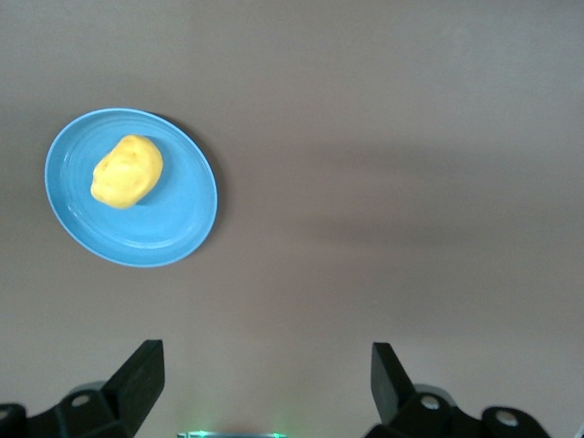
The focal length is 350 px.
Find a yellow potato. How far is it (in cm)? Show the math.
Pixel: (126, 173)
Edge pixels: (100, 201), (154, 145)
Apparent size = √((154 - 100)² + (201 - 145)²) = 78 px
True size ≈ 8.7 cm
Depth = focal length × true size / apparent size = 350 × 8.7 / 78 = 39.0 cm
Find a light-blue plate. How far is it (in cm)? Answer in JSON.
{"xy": [155, 233], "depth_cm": 46.1}
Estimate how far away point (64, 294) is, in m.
0.495
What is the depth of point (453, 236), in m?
0.498
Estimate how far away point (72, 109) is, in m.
0.403
